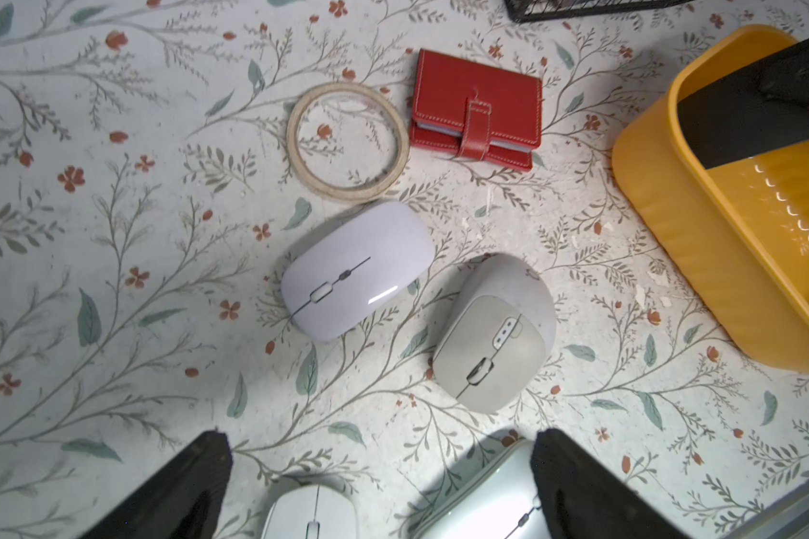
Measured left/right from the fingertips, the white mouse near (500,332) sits 3 inches to the right.
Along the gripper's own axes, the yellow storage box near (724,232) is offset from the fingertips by 9 inches to the right, 0 inches up and 6 inches forward.
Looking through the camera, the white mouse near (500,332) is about 8 inches away.
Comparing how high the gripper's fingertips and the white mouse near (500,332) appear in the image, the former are lower.
